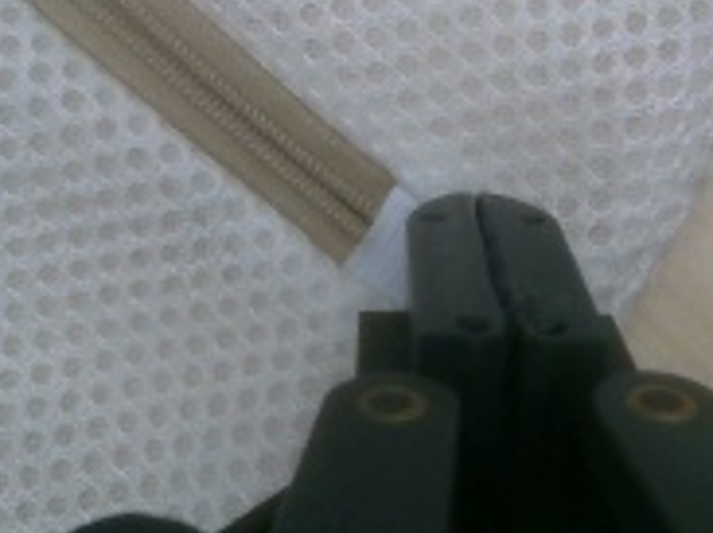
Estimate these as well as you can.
Work out how far the spot at pixel (617, 215) is from the camera's viewpoint.
[A] 210 mm
[B] 58 mm
[C] 110 mm
Answer: [C]
So how far away from us is the spot at pixel (52, 305) in this picture?
[A] 209 mm
[B] 115 mm
[C] 64 mm
Answer: [B]
how far away is the spot at pixel (118, 79) from the camera in this shot
[A] 176 mm
[B] 75 mm
[C] 49 mm
[D] 115 mm
Answer: [D]
Report the depth value at the spot at pixel (227, 212).
[A] 113 mm
[B] 232 mm
[C] 55 mm
Answer: [A]
depth of the spot at pixel (188, 336)
[A] 29 mm
[B] 226 mm
[C] 57 mm
[D] 114 mm
Answer: [D]
how far away is the spot at pixel (188, 336) from the spot at pixel (403, 169)
[A] 36 mm
[B] 17 mm
Answer: [A]
Depth estimate for the spot at pixel (403, 169), please.
[A] 107 mm
[B] 53 mm
Answer: [A]
Distance of the spot at pixel (399, 262) from the lens?
[A] 24 mm
[B] 99 mm
[C] 48 mm
[D] 11 mm
Answer: [B]
